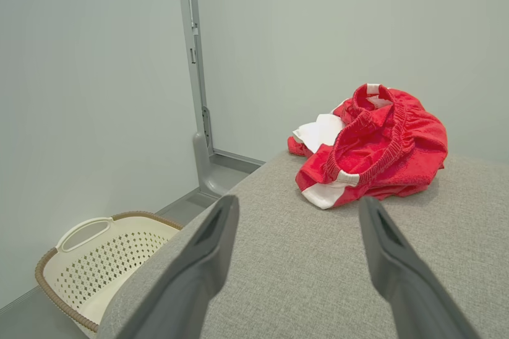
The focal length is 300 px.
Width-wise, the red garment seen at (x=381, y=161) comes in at 0.114 m.
